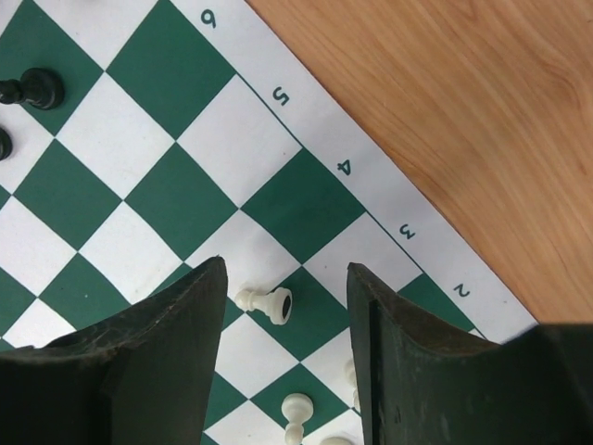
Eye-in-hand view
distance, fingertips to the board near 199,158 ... 6 cm
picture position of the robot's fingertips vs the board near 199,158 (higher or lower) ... lower
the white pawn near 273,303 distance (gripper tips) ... 3 cm
